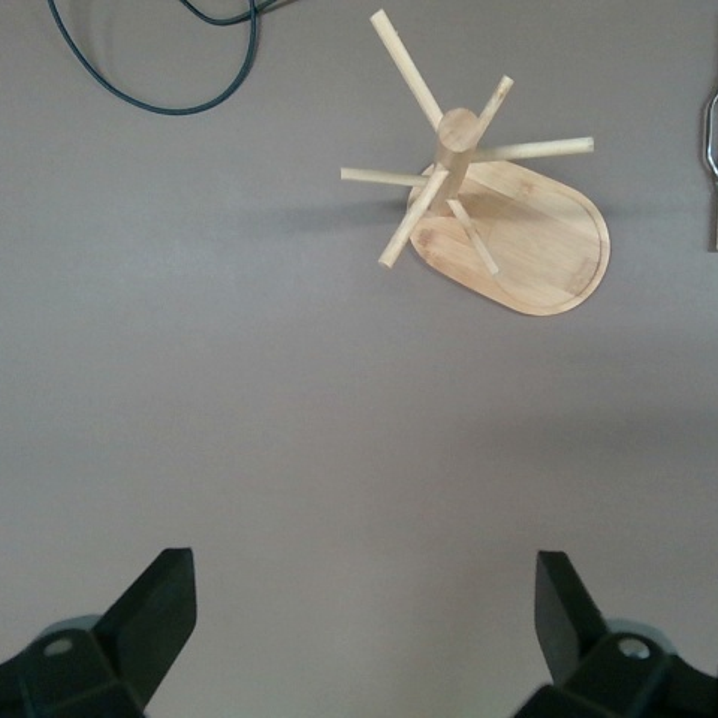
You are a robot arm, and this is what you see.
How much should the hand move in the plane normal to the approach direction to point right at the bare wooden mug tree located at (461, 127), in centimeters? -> right by 4.4 cm, up by 18.1 cm
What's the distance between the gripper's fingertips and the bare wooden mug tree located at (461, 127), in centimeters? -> 25.6 cm
